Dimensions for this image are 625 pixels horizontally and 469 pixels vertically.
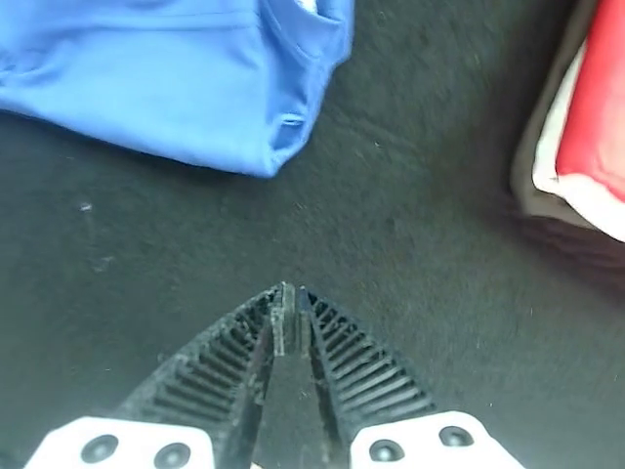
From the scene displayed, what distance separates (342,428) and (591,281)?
0.24 meters

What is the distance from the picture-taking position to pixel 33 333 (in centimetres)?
25.0

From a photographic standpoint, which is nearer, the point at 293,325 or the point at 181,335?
the point at 293,325

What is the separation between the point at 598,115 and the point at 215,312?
212mm

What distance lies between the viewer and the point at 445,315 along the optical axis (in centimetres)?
26.2

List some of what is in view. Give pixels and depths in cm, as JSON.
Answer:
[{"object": "table", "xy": [439, 245], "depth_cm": 25.6}, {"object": "red shirt", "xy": [596, 107], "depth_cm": 19.5}]

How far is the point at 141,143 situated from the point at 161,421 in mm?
177

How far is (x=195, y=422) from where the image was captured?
0.267 ft

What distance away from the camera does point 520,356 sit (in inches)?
10.55

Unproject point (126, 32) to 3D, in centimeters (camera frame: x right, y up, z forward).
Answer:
(-9.0, 9.7, 22.3)

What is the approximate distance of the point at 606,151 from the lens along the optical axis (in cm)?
18.6

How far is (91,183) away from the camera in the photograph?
0.792 feet

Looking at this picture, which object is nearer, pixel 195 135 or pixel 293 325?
pixel 293 325

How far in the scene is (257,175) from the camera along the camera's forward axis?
23.2 centimetres

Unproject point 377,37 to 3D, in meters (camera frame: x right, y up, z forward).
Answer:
(0.038, 0.102, 0.240)

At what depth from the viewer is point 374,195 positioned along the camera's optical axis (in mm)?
251

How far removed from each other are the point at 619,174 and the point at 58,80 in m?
0.26
